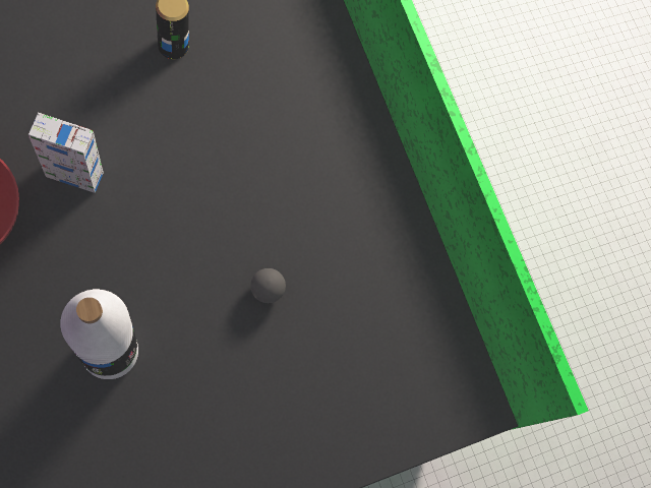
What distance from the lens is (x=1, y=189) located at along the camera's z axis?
4.464 feet

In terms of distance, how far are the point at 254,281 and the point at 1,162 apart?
433 mm

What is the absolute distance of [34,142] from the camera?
1265mm

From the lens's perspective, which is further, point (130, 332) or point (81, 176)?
point (81, 176)

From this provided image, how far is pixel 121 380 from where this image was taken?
1329 mm

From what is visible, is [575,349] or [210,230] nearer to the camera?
[210,230]

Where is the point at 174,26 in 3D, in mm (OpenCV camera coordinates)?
(-247, -355, 1394)

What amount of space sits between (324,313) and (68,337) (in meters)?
0.455

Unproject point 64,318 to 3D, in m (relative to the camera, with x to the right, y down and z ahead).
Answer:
(-0.337, 0.097, 1.102)

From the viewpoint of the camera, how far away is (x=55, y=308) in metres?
1.344

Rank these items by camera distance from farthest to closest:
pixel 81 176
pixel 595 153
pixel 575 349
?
pixel 595 153
pixel 575 349
pixel 81 176

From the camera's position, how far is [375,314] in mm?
1424

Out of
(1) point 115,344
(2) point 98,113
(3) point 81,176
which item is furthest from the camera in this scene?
(2) point 98,113

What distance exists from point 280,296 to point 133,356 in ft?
0.811

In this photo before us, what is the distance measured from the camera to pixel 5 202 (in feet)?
4.457

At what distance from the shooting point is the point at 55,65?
1461 mm

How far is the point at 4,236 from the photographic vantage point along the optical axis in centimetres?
128.7

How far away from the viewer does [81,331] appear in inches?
42.33

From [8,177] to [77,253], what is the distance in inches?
6.26

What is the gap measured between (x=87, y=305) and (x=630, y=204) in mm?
1868

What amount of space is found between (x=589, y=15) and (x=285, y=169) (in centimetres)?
158.7

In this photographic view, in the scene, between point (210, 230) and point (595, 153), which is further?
point (595, 153)

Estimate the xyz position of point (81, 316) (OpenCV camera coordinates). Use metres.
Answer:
(-0.297, 0.089, 1.041)
